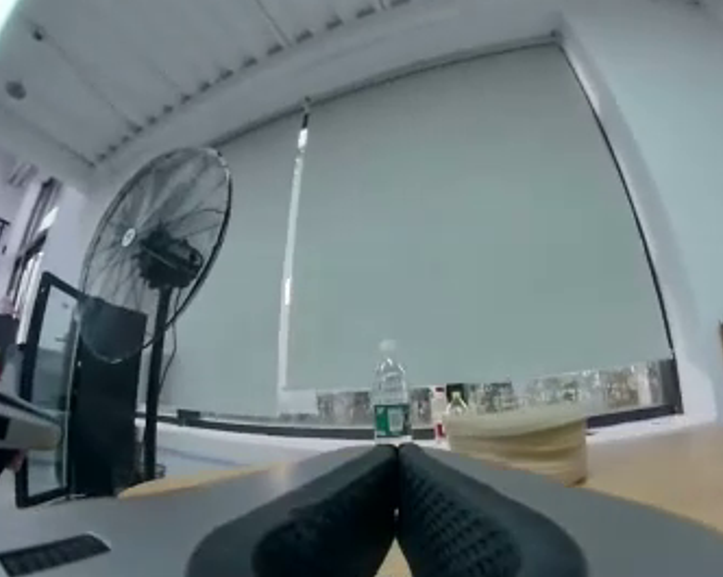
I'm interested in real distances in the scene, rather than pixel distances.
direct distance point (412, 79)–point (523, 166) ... 4 feet
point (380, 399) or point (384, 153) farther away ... point (384, 153)
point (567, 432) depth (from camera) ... 1 foot
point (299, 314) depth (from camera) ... 6 feet
